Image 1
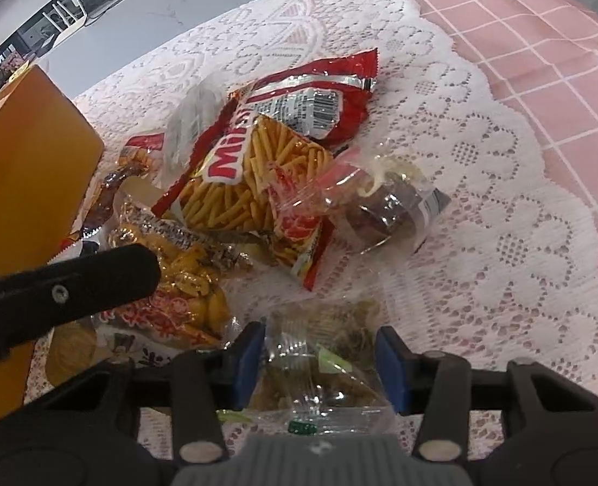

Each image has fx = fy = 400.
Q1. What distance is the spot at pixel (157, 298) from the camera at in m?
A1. 0.190 meters

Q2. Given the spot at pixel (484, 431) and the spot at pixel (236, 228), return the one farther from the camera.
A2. the spot at pixel (236, 228)

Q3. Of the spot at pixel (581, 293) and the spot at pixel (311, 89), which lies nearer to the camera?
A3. the spot at pixel (581, 293)

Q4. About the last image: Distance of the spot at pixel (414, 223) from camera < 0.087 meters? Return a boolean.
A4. false

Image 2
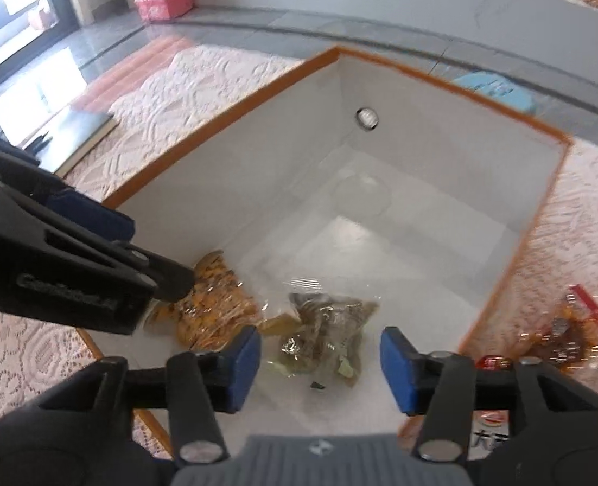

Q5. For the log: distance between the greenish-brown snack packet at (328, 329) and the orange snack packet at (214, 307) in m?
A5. 0.084 meters

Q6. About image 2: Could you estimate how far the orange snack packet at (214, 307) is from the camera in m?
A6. 0.286 meters

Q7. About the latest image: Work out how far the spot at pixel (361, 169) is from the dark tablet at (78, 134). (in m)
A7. 0.375 meters

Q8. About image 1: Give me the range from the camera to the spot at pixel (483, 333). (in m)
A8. 0.156 meters

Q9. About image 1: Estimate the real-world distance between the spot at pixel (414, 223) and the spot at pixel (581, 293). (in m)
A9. 0.083 meters

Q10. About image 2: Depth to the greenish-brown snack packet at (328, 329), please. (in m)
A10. 0.259 meters

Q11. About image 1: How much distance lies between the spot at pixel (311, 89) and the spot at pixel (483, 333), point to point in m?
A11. 0.174 meters

